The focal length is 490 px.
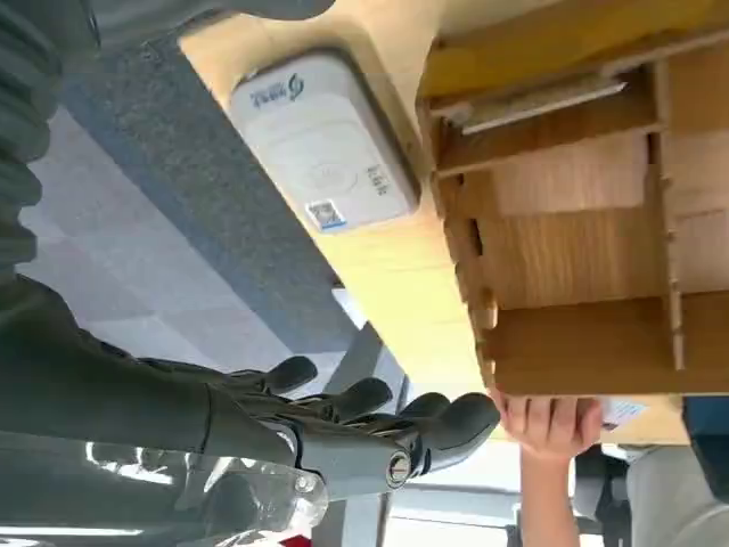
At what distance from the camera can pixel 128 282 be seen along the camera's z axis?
202.2 centimetres

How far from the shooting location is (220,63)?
31.1 cm

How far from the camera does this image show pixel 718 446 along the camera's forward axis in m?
0.450

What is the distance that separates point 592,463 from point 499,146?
3.410 feet

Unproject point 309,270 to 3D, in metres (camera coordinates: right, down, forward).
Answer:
(-0.192, -0.009, 1.726)

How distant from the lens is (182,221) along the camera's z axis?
5.418ft

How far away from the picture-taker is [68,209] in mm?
1731

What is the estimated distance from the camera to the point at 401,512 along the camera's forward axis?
342.8cm

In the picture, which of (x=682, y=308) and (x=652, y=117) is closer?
(x=652, y=117)

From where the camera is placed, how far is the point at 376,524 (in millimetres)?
1435

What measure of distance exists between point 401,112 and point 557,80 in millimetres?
125

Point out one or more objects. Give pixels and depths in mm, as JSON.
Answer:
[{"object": "white card sensor", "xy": [325, 143], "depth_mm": 306}]

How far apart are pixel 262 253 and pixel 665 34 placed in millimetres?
1581

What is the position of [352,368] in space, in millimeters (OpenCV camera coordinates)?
(-36, 291, 1503)

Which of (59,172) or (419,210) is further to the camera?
(59,172)

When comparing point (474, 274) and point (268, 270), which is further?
point (268, 270)

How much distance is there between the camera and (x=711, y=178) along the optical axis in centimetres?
23.2

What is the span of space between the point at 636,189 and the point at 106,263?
2070 millimetres
